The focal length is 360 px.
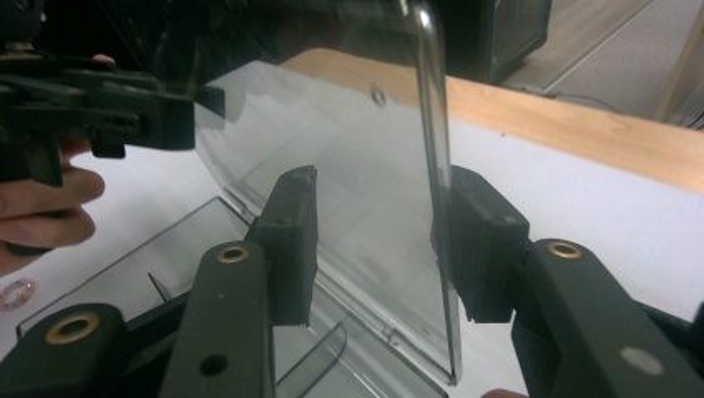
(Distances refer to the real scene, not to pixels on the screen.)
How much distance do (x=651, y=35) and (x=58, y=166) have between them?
2318mm

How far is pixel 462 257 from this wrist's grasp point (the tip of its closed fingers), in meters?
0.03

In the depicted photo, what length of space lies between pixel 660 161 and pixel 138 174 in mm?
458

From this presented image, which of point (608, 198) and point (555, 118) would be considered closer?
point (608, 198)

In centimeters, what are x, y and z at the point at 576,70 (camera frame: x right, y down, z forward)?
(101.2, -57.6, 160.7)

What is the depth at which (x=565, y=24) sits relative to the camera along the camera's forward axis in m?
1.99

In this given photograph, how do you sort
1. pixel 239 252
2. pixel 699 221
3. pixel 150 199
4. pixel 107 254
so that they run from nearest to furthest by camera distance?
pixel 239 252 → pixel 699 221 → pixel 107 254 → pixel 150 199

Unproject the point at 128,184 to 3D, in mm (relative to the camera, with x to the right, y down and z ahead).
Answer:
(-220, -14, 354)

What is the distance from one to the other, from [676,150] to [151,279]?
0.39 metres

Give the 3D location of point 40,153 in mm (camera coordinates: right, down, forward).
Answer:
(-136, -20, 157)

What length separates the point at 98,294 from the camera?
205mm

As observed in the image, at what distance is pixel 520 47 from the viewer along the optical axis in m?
1.62

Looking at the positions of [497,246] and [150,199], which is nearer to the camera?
[497,246]

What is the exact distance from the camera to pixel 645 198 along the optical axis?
22.3 cm

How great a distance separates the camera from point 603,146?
0.29m

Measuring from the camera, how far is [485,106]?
0.37 meters

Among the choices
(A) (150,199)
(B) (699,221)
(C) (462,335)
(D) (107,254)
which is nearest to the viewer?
(C) (462,335)

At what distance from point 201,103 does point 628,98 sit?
5.553 feet

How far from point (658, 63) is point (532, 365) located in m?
2.01

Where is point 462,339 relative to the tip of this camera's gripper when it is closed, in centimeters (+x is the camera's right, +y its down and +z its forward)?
(4.8, 6.5, 7.1)

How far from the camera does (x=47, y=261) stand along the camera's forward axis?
292 mm

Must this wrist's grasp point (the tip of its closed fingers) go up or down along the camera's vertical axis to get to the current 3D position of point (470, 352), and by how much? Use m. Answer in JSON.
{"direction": "down", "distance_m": 0.069}

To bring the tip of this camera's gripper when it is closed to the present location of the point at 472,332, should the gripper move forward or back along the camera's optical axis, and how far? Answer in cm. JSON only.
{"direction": "forward", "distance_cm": 7.2}

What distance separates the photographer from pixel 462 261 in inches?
3.43

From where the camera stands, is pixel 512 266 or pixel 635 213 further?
pixel 635 213

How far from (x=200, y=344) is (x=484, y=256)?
0.186ft

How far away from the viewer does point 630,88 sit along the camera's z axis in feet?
4.67
